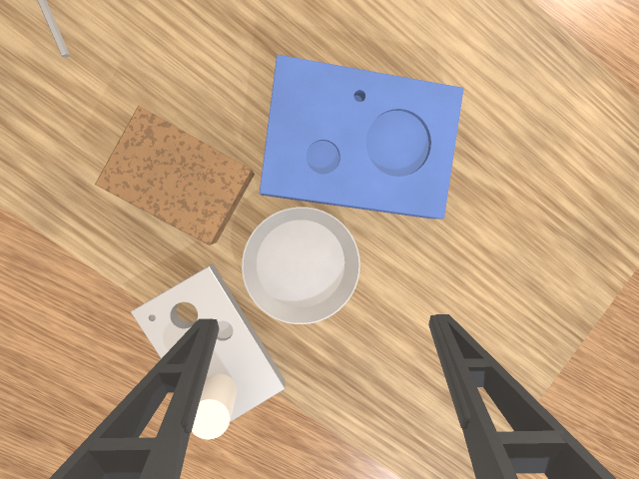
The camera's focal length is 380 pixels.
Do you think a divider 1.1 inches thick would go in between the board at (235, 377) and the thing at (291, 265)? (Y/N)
N.
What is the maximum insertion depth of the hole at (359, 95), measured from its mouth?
0.5 inches.
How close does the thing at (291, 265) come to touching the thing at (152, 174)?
0.8 inches.
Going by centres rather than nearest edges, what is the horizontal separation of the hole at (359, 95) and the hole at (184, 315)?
8.0 inches.
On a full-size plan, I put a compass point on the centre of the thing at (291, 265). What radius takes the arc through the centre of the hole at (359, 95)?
5.1 inches.
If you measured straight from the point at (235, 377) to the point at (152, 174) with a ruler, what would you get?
6.3 inches.
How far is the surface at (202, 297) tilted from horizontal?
0°.
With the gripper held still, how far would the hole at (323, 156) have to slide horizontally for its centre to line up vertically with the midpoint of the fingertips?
3.0 inches.
